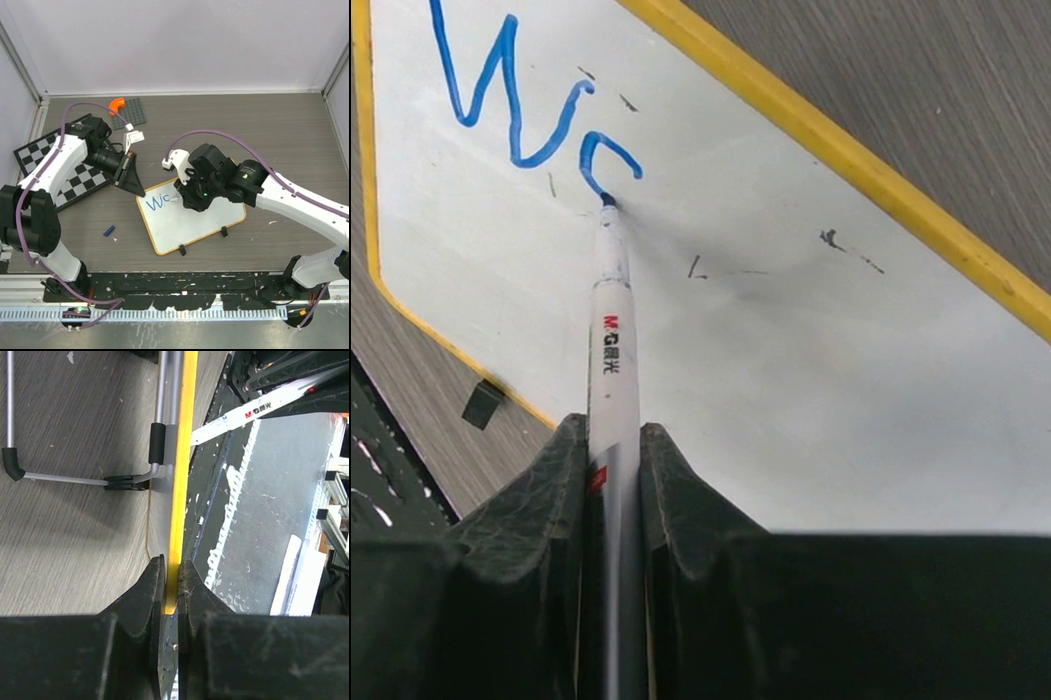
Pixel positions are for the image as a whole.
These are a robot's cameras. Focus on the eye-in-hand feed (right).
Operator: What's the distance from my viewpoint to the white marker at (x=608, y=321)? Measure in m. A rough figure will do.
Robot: Somewhere near 0.13 m.
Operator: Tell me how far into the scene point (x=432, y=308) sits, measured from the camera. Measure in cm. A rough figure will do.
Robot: That's 27 cm.
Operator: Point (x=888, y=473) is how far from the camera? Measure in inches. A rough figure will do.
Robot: That's 8 in.
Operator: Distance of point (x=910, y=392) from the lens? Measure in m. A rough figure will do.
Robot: Close to 0.17 m.
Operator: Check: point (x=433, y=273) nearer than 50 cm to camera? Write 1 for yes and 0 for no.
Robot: 1
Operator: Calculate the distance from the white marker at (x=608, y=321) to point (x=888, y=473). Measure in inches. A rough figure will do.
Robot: roughly 4 in
